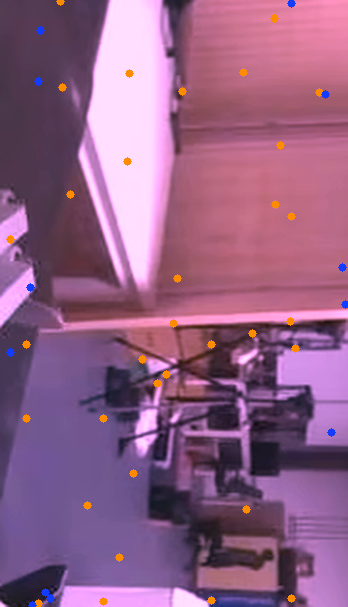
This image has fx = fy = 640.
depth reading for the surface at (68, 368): 3.29 meters
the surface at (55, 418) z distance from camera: 3.07 meters
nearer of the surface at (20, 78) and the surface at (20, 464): The surface at (20, 78)
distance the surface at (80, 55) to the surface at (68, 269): 0.63 meters
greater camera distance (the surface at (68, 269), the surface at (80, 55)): The surface at (68, 269)
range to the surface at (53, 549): 2.94 meters
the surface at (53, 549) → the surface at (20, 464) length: 0.60 meters
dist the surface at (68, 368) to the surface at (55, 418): 0.32 meters
